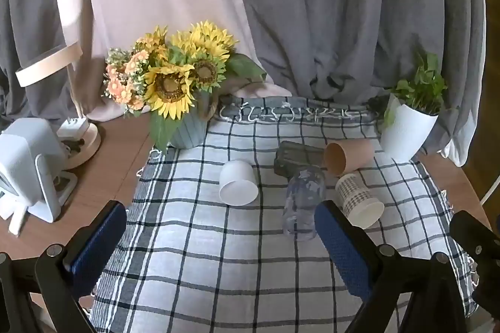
Is it wrong to say the tan cup seen at column 344, row 155 isn't to the right of the white cup seen at column 238, row 189?
yes
If one person said the tan cup seen at column 344, row 155 is left of the white cup seen at column 238, row 189 and another said the white cup seen at column 238, row 189 is left of the tan cup seen at column 344, row 155, which claim would be right, the first claim or the second claim?
the second claim
